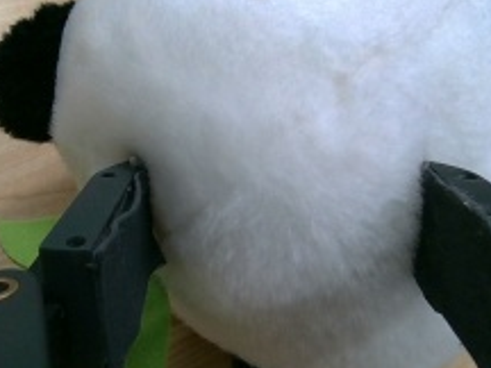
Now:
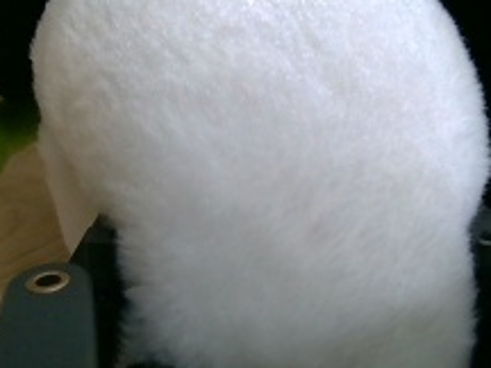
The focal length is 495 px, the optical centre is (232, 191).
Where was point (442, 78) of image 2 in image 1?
moved
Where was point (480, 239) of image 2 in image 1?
on the gripper
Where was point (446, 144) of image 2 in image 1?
moved
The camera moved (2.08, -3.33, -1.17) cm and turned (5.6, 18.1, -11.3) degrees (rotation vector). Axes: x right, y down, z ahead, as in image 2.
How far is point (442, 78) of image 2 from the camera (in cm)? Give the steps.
In image 1: it moved, so can't triangulate
Depth by eye ≈ 7.7 cm
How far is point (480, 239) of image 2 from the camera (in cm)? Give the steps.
In image 1: it moves with the camera, so can't triangulate
Depth by eye ≈ 7.5 cm
